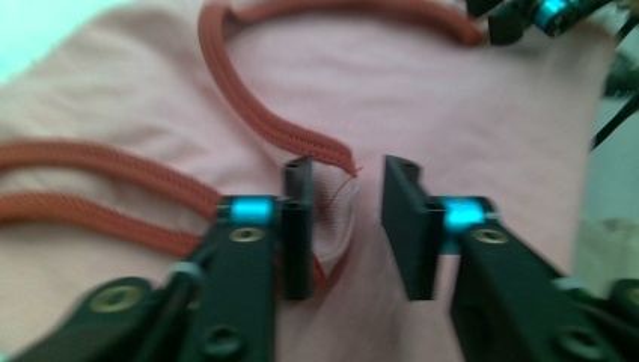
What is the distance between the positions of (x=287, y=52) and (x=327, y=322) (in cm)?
14.1

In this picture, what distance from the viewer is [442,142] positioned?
14.9 centimetres

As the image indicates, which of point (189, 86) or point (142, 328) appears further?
point (189, 86)

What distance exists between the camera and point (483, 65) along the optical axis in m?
0.184

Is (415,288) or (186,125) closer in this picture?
(415,288)

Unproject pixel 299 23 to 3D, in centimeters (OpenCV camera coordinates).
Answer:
(-1.2, -9.5, 19.7)

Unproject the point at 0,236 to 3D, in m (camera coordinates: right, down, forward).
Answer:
(-0.093, 0.016, 0.095)

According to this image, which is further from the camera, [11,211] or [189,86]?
[189,86]

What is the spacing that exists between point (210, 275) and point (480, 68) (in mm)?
183

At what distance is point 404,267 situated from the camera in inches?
3.33

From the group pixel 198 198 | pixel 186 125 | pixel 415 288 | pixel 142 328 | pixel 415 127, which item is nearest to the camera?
pixel 142 328

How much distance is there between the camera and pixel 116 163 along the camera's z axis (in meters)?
0.106

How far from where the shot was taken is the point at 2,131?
0.115 metres

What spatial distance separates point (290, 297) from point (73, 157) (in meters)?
0.085

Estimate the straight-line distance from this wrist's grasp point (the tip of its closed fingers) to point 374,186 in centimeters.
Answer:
1.4

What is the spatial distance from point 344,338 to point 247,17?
6.78 inches

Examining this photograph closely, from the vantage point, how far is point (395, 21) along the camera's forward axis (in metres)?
0.198

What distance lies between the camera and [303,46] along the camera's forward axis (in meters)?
0.184

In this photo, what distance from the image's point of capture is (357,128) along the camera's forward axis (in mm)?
151

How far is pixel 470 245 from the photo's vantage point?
6.9 centimetres

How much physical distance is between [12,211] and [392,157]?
114mm

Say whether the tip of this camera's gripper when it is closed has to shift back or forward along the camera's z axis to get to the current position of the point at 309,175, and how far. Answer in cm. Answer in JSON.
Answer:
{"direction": "back", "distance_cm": 2.1}

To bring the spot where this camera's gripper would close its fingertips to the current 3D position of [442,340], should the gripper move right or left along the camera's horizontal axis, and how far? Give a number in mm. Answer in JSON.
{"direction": "right", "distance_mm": 29}

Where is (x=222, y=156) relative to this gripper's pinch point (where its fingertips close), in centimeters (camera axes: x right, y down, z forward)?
(-4.6, -1.7, 0.9)

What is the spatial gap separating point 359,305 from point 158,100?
0.114 meters

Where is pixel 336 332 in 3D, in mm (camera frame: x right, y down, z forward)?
(5, 47, 101)

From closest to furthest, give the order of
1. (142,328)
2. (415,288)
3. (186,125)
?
(142,328) < (415,288) < (186,125)
